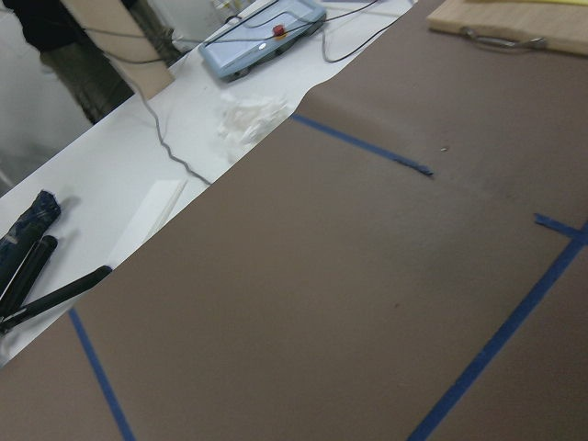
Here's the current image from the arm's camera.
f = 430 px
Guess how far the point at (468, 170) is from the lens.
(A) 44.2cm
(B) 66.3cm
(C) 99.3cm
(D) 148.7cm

A

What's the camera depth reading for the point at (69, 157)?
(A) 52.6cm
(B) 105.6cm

B

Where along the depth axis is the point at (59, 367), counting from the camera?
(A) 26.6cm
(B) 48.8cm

B

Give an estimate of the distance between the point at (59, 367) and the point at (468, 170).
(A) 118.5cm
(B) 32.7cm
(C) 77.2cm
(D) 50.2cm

D

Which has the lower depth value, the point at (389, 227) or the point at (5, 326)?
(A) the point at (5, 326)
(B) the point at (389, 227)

B

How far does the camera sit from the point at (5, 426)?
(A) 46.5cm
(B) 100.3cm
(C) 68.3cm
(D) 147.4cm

A

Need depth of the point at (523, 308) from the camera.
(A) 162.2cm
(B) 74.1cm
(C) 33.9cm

C

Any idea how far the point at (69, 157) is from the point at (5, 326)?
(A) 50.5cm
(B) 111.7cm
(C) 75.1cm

A

